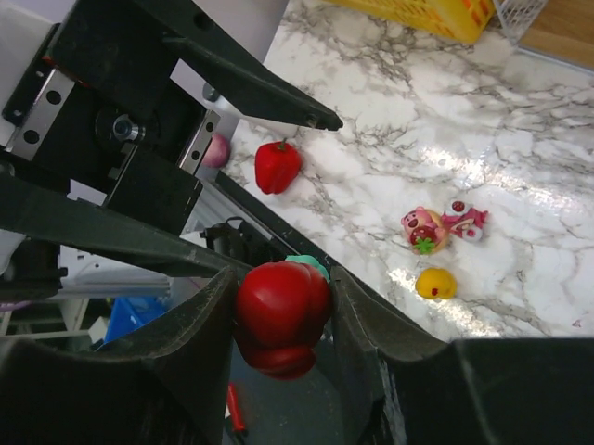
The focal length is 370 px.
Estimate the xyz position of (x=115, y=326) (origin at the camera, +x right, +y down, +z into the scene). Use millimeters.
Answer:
(-443, 247, 870)

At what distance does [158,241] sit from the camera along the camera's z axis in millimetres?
164

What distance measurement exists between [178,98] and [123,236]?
97 millimetres

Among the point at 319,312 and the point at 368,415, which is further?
the point at 319,312

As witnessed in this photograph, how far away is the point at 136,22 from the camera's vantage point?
0.557ft

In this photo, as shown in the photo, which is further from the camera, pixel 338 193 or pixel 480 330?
pixel 338 193

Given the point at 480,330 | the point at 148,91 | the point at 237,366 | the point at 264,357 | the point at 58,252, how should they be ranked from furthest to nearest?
the point at 237,366 → the point at 58,252 → the point at 480,330 → the point at 148,91 → the point at 264,357

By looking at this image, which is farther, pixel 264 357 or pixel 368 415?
pixel 264 357

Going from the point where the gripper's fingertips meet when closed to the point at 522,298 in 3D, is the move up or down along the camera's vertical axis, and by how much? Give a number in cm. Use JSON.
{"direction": "down", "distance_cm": 6.5}

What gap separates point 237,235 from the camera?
1.983ft

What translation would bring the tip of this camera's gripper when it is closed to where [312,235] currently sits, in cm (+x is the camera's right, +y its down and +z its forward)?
(2.8, -0.2, 47.9)

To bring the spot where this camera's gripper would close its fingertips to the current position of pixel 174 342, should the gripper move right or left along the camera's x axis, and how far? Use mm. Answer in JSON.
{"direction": "left", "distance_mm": 19}

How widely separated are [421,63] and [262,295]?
0.523 metres

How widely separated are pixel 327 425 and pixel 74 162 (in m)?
0.533

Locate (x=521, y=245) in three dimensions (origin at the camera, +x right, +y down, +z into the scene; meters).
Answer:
(0.257, 0.024, 0.418)

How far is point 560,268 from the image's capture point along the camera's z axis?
391 mm

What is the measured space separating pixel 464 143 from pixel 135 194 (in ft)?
1.390

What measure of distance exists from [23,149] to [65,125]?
0.072 ft

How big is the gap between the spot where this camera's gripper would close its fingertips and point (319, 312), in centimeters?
3.3

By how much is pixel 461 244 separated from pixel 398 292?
0.109m

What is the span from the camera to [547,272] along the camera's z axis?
0.398 meters

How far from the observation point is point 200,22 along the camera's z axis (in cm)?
17.1

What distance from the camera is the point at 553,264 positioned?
395 millimetres

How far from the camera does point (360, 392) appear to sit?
6.4 centimetres

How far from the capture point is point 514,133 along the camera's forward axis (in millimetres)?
436

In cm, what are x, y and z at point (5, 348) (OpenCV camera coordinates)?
(-2.8, 1.2, 3.4)

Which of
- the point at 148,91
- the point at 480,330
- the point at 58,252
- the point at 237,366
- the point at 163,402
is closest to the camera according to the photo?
the point at 163,402
